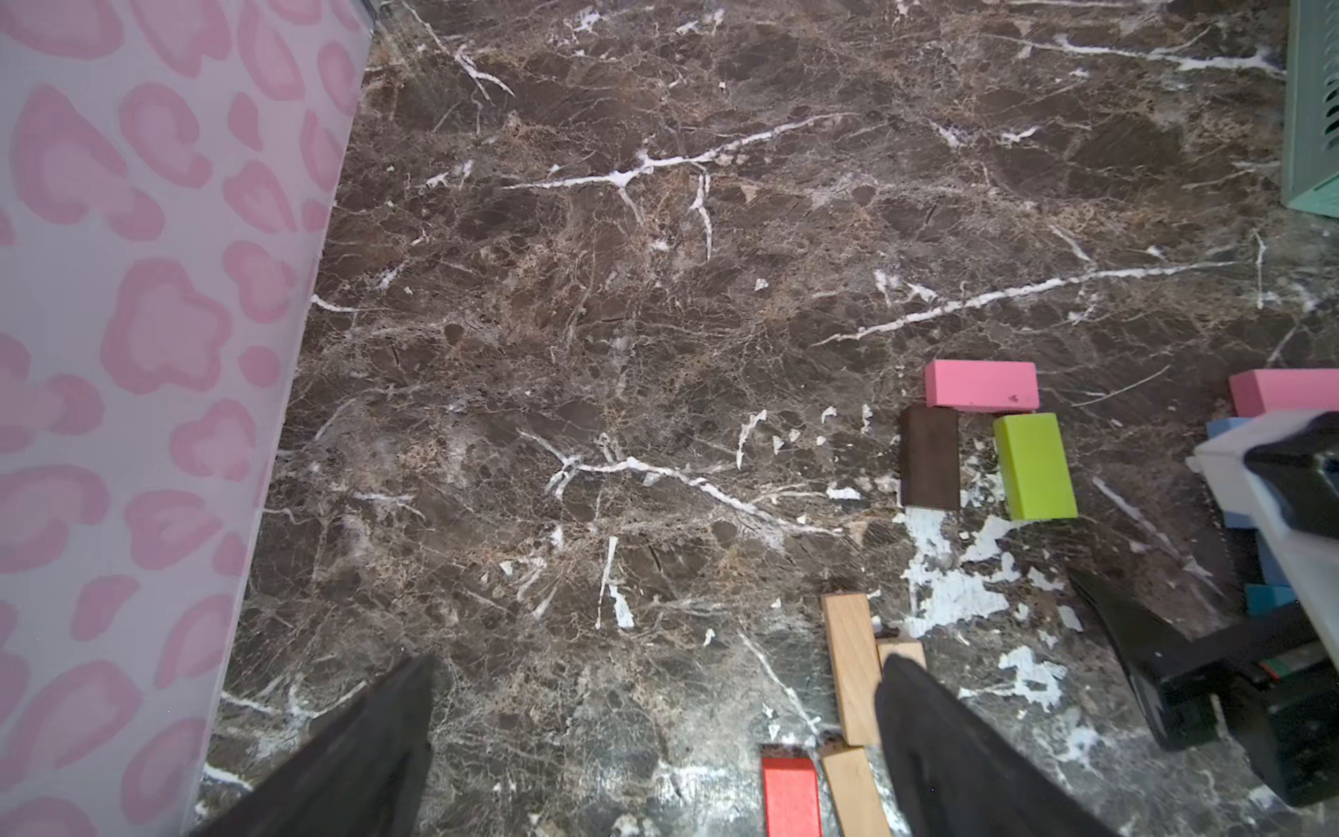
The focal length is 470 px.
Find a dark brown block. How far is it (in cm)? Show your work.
Position in the image: (927, 423)
Opposite edges: (929, 406), (930, 507)
Size in pixels = √((930 - 929)² + (507 - 406)²) = 101 px
Physical size ≈ 5.9 cm
Depth = focal length · physical size / size in pixels = 470 · 5.9 / 101 = 27.5 cm
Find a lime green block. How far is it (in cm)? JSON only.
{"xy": [1039, 489], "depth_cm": 28.1}
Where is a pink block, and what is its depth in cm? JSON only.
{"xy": [964, 385], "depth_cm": 30.0}
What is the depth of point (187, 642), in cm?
35.1
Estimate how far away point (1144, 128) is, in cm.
34.0
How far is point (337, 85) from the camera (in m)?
0.464
